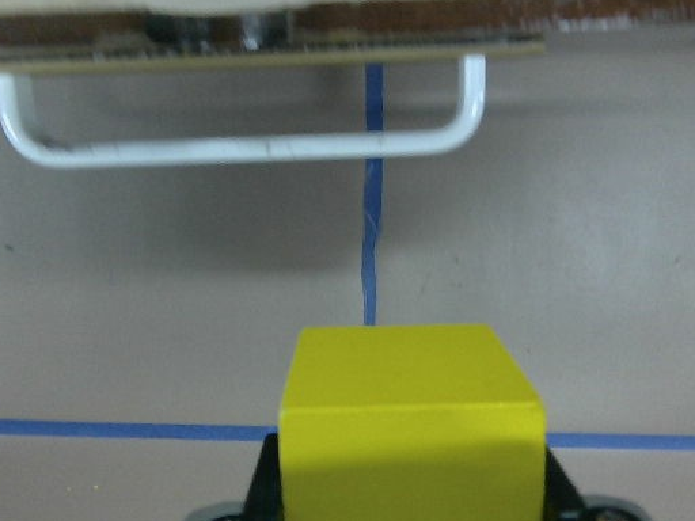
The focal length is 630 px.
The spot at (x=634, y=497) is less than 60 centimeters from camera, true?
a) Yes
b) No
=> a
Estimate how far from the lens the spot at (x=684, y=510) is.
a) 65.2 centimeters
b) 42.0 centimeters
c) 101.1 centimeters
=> b
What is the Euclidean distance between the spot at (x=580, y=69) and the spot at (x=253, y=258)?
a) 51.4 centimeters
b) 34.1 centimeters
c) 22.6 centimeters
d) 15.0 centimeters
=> c
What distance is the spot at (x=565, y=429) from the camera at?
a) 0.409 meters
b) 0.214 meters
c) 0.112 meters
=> a
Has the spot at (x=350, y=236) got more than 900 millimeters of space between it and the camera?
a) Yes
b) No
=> b
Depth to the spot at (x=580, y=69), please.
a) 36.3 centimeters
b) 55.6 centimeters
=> a
